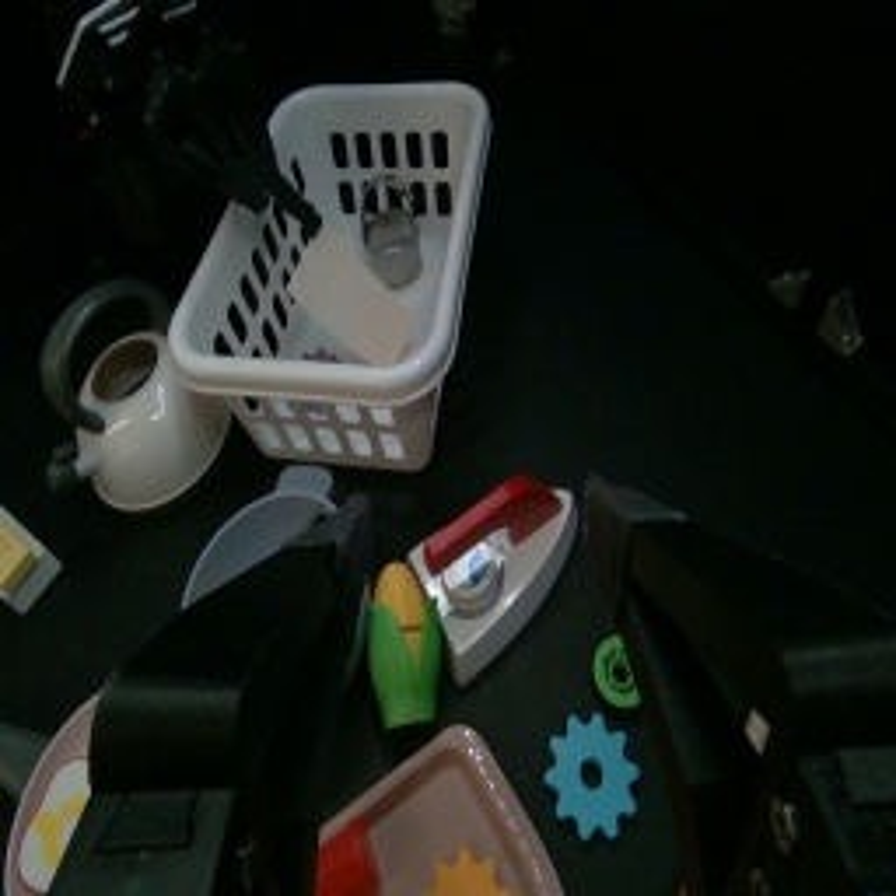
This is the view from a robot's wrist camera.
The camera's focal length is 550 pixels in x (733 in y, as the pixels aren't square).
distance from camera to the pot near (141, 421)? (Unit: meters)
Maybe 0.399 metres.
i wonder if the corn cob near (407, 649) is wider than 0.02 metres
Yep
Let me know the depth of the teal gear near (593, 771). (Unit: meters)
I'd say 0.315 metres.
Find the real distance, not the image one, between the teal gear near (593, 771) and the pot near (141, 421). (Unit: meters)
About 0.355 metres, straight-line.
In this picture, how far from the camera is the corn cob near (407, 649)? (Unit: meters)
About 0.322 metres.
